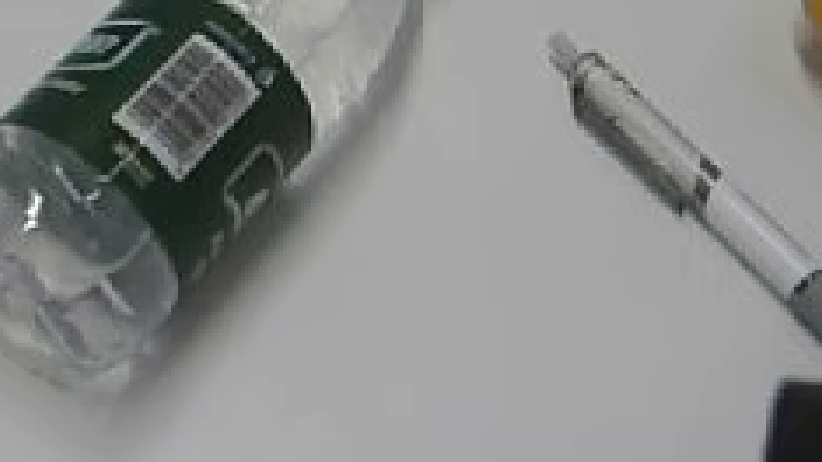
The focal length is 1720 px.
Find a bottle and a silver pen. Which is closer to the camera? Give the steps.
Bottle: at (92, 208), depth ≈ 36.3 cm
Silver pen: at (627, 124), depth ≈ 43.3 cm
Depths: 36.3 < 43.3
Closer to the camera: bottle
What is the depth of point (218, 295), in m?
0.413
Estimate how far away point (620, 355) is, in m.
0.398
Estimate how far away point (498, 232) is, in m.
0.422
